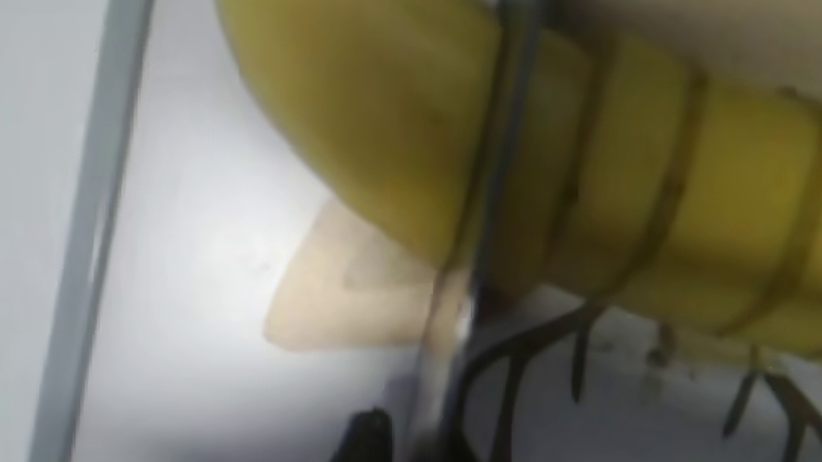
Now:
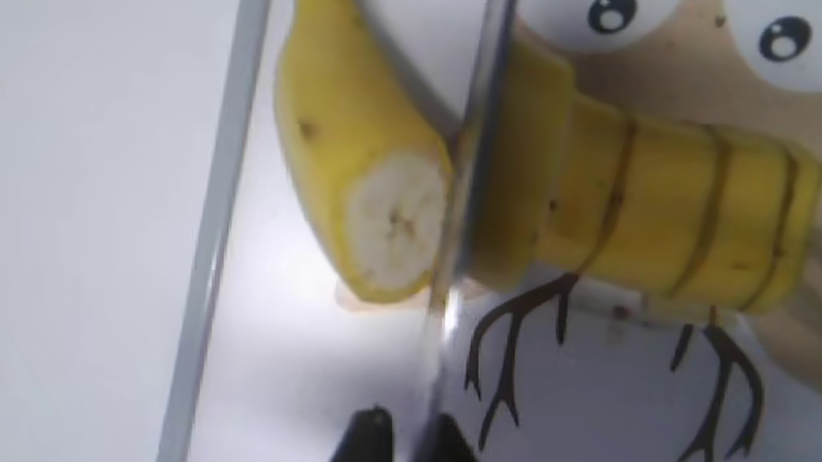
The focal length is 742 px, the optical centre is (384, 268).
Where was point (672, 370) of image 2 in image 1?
[726, 435]
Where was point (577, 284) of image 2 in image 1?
[601, 317]
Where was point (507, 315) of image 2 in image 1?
[505, 360]
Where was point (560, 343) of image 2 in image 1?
[576, 398]
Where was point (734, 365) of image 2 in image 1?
[808, 430]
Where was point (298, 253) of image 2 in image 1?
[212, 268]
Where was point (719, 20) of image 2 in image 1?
out of view
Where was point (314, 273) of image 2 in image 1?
[233, 296]
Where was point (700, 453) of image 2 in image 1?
out of view
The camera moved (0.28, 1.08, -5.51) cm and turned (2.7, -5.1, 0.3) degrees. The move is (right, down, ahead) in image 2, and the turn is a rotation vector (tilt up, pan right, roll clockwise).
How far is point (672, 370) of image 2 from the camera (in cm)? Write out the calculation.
In image 1: (726, 435)
Lens distortion: small
Without the rotation = (726, 435) rotated by (-2.7, 5.1, -0.3) degrees = (816, 479)
Shift in x = 816 - 672 = 144 px
Pixels from centre = 816 - 384 = 432 px
Depth = (focal length × move right - pixels from centre × move ahead) / shift = (742 × 0.28 - 432 × (-5.51)) / 144 = (207.76 - (-2380.32)) / 144 = 2588.08 / 144 = 18.0 cm
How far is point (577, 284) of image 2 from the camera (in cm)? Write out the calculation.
In image 1: (601, 317)
Lens distortion: small
Without the rotation = (601, 317) rotated by (-2.7, 5.1, -0.3) degrees = (676, 353)
Shift in x = 676 - 577 = 99 px
Pixels from centre = 676 - 384 = 292 px
Depth = (focal length × move right - pixels from centre × move ahead) / shift = (742 × 0.28 - 292 × (-5.51)) / 99 = (207.76 - (-1608.92)) / 99 = 1816.68 / 99 = 18.4 cm
